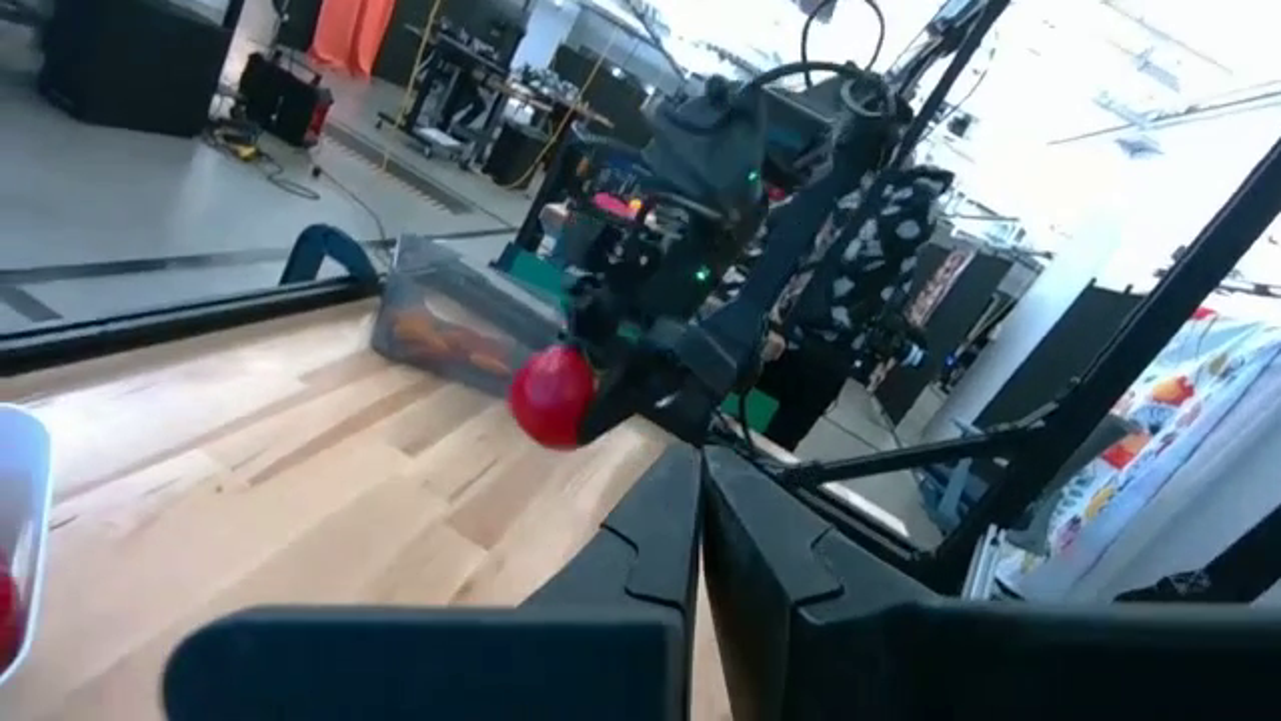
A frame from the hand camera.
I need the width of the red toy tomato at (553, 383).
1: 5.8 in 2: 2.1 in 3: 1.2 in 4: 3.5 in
2
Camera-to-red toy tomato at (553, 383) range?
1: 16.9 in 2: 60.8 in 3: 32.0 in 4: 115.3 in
1
